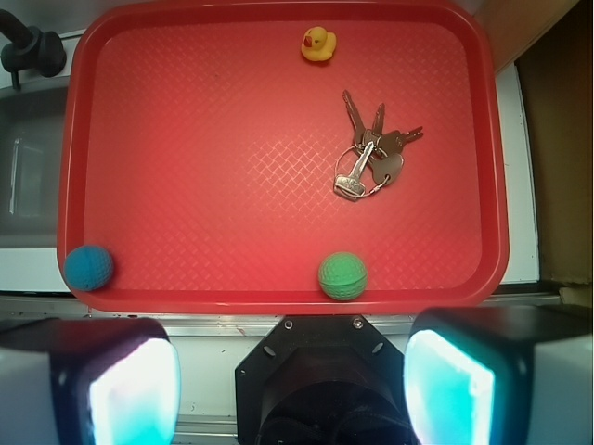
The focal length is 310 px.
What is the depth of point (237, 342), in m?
0.29
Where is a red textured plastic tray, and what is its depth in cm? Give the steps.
Location: (277, 299)
Edges: (63, 157), (501, 157)
Apparent span = 501 - 63 = 438 px
Actual span ~ 41.5 cm
Distance from the camera = focal length * actual span / apparent span = 310 * 41.5 / 438 = 29.4 cm
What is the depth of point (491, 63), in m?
0.28
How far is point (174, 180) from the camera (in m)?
0.29
